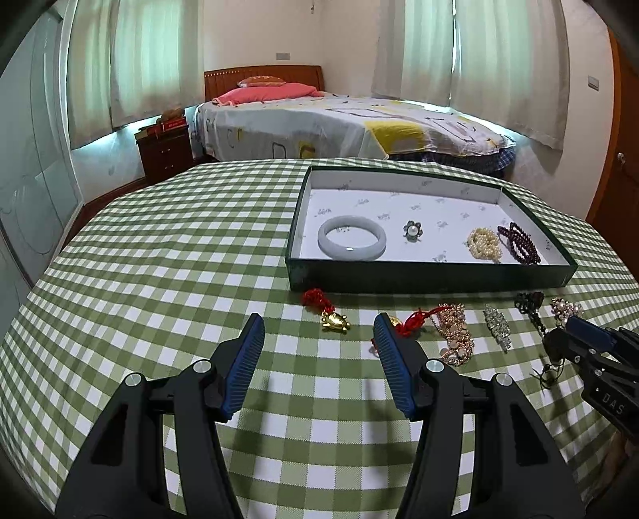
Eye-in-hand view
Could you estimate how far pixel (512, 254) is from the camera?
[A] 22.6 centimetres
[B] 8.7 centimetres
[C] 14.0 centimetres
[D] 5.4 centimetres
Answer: [A] 22.6 centimetres
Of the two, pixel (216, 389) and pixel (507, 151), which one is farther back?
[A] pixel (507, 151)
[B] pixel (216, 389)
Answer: [A] pixel (507, 151)
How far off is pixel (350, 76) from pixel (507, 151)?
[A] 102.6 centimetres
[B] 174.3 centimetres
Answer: [B] 174.3 centimetres
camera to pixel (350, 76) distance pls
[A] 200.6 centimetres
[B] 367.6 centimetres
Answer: [A] 200.6 centimetres
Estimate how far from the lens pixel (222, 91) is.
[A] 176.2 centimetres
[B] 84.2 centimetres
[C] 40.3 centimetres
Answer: [A] 176.2 centimetres
